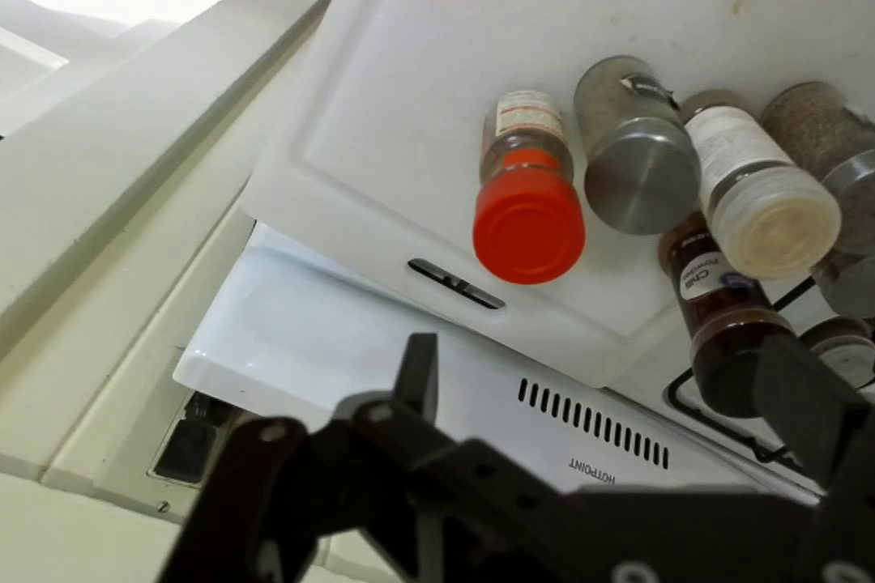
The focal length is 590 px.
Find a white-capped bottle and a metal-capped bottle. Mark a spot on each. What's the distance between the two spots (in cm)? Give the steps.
White-capped bottle: at (750, 177), depth ≈ 23.5 cm
Metal-capped bottle: at (640, 146), depth ≈ 22.2 cm
Gap across the image ≈ 4.8 cm
Depth gap = 23.5 − 22.2 = 1.3 cm
Distance = √(gap across the image² + depth gap²) = √(4.8² + 1.3²) = 5.0 cm
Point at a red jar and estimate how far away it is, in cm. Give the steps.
Location: (527, 142)
Edges: (480, 187), (574, 187)
Apparent size = 574 − 480 = 94 px
True size ≈ 3.7 cm
Distance = focal length × true size ÷ apparent size = 590 × 3.7 ÷ 94 = 23.2 cm
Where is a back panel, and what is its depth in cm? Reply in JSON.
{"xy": [486, 389], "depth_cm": 44.1}
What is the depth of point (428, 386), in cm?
13.1
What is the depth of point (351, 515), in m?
0.116
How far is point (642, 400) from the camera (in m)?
0.504
